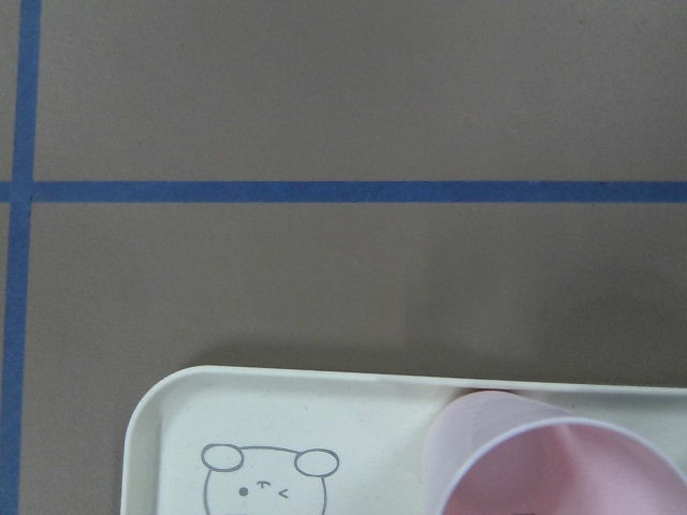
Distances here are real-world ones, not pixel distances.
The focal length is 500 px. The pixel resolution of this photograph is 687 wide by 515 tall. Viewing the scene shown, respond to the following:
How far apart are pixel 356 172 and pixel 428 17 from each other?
80 millimetres

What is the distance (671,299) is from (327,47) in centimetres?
19.2

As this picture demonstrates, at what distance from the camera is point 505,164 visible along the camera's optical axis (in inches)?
8.88

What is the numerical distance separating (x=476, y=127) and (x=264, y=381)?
0.487 feet

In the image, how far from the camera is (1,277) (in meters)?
0.229

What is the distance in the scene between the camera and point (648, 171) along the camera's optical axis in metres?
0.224

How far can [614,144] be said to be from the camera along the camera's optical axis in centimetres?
22.5

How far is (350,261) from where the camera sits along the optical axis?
225mm

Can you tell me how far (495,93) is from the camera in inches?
8.96

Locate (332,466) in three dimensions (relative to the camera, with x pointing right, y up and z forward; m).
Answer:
(-0.005, -0.090, 0.218)

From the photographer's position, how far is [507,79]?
0.748 feet

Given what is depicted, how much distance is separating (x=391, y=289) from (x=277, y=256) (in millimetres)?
53

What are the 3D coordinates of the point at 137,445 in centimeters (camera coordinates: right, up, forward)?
(-8.9, -8.0, 21.4)

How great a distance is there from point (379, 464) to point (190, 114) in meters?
0.179

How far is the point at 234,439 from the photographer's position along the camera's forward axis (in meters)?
0.220

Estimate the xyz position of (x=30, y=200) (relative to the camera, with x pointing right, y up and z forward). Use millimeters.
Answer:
(-145, 28, 231)

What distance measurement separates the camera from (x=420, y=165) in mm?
227

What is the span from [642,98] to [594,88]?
22 mm
